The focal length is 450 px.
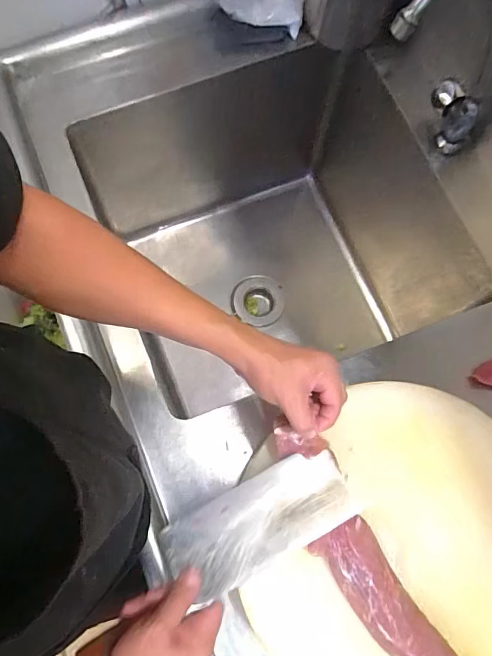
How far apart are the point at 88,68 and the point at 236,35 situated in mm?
242

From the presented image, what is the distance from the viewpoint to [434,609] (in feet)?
1.49

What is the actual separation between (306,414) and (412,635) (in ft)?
0.82

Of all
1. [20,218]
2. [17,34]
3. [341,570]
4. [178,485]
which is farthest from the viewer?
[17,34]

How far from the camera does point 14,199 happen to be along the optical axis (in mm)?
330

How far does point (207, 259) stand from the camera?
105.9cm

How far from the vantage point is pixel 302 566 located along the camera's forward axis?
0.46m

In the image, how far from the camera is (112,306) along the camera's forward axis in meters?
0.39

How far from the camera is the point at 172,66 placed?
79.1 cm

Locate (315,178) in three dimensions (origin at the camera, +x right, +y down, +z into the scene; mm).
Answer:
(152, -327, 1094)

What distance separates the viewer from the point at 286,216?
3.740 ft

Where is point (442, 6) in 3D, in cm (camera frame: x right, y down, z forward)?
(27.4, -44.5, 72.6)

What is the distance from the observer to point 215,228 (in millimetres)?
1106

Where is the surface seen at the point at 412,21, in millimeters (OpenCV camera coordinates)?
(171, -315, 534)

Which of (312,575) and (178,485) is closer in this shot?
(312,575)

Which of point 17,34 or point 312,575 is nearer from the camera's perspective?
point 312,575

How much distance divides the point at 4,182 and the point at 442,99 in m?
0.65

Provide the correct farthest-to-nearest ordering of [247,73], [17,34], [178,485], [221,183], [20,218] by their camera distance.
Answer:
1. [221,183]
2. [247,73]
3. [17,34]
4. [178,485]
5. [20,218]

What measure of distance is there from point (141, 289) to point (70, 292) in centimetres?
5.9

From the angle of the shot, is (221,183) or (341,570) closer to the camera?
(341,570)

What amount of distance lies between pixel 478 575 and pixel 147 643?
344 millimetres

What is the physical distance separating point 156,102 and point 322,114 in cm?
35.5

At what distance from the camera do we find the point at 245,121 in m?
0.89
